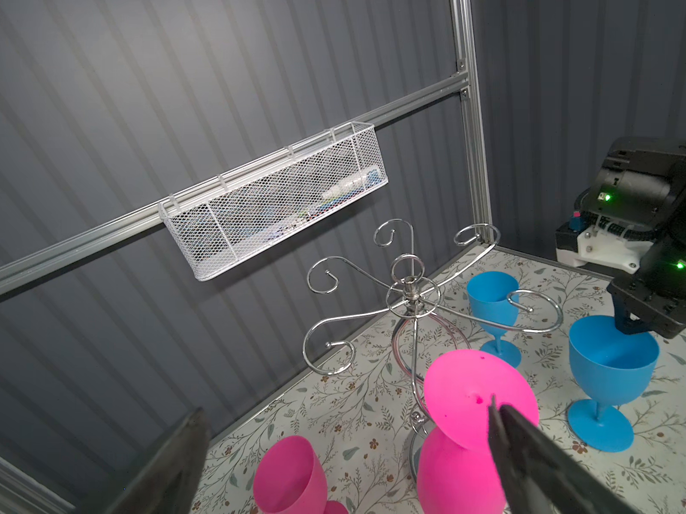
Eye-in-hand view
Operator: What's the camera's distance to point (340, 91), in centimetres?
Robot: I'd estimate 61.5 centimetres.
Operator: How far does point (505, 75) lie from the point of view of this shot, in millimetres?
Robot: Looks like 686 millimetres.
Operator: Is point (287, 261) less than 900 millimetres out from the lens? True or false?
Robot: True.
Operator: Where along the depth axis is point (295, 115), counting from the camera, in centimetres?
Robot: About 58.2 centimetres from the camera.
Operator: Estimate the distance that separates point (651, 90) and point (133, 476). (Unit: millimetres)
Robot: Close to 796 millimetres.
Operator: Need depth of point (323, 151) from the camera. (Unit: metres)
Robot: It's 0.504 metres away.
